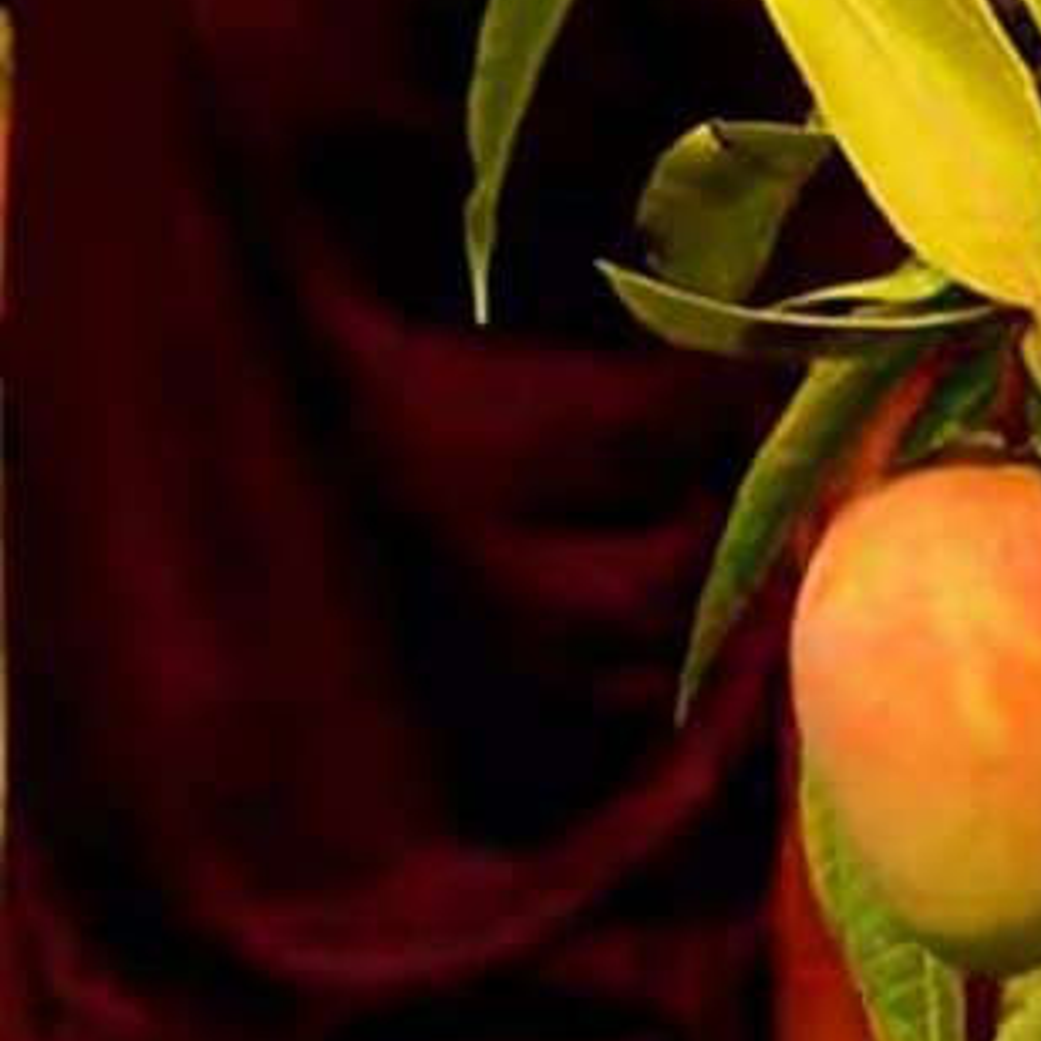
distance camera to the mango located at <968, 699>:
199 cm
